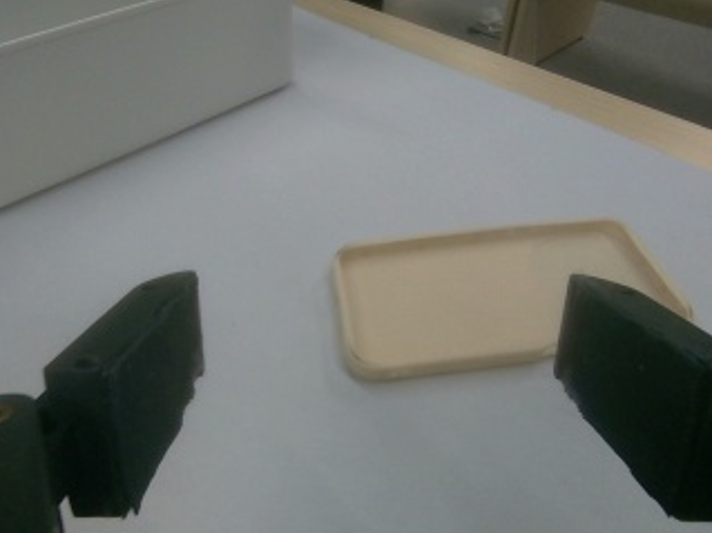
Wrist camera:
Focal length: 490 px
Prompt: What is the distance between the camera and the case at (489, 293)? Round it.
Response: 0.26 meters

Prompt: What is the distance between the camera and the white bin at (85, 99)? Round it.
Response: 0.30 meters

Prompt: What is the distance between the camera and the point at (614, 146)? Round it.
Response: 0.35 meters

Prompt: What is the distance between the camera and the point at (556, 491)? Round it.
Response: 0.19 meters

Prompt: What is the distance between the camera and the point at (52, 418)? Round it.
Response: 0.06 meters

